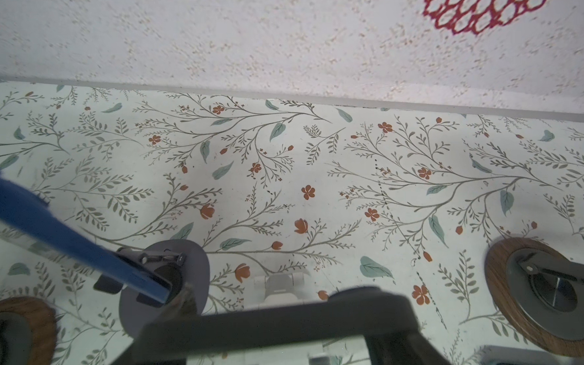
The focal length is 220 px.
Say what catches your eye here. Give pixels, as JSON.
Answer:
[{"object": "white stand", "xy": [281, 285]}]

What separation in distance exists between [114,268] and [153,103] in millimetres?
287

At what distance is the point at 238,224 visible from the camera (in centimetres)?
24.0

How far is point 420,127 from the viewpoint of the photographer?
12.33 inches

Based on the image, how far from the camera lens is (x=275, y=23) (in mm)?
278

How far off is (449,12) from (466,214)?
0.222 metres

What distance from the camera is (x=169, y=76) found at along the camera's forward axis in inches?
13.55

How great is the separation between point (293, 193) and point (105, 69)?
36.0 centimetres

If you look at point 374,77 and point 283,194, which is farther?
point 374,77

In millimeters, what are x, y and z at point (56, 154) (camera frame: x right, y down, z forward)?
(-303, -34, 268)

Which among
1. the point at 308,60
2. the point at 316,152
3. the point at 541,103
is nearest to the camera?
the point at 316,152

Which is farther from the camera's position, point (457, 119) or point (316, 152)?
point (457, 119)

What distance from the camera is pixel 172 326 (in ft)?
0.166

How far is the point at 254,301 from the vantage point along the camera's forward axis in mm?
206

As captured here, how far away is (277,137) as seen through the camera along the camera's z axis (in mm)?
295

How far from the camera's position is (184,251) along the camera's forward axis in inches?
8.78

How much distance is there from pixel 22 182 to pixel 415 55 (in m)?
0.524

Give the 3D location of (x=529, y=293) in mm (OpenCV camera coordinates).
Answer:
(214, 93, 213)
